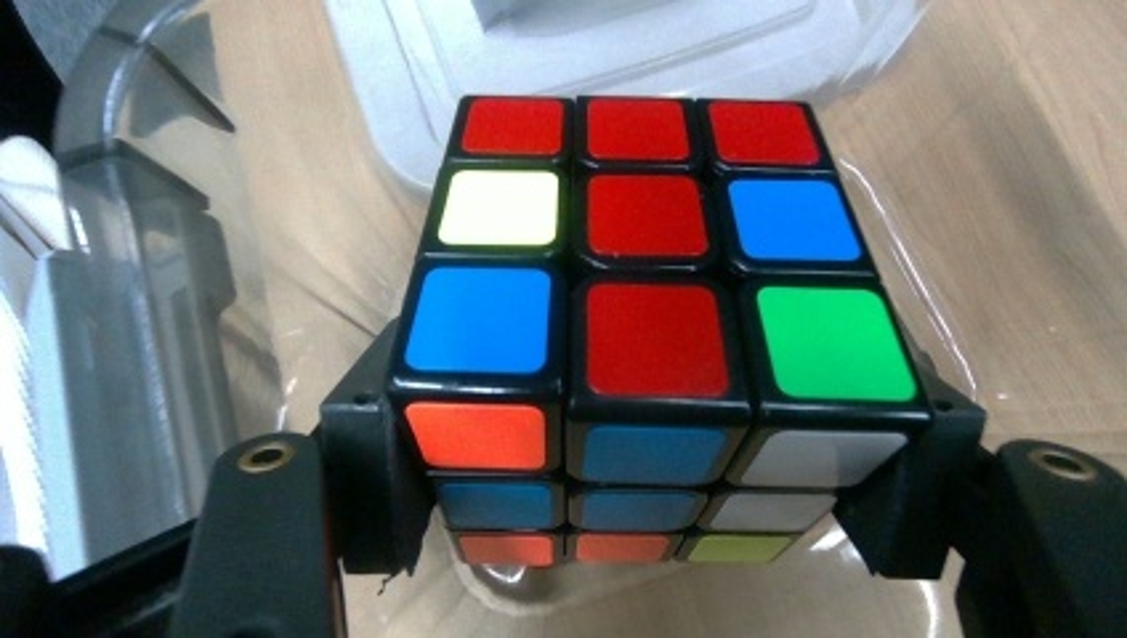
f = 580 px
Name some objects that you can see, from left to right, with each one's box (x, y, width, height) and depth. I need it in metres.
clear plastic container: [56, 0, 1071, 635]; 0.227 m
clear plastic container: [327, 0, 601, 191]; 0.244 m

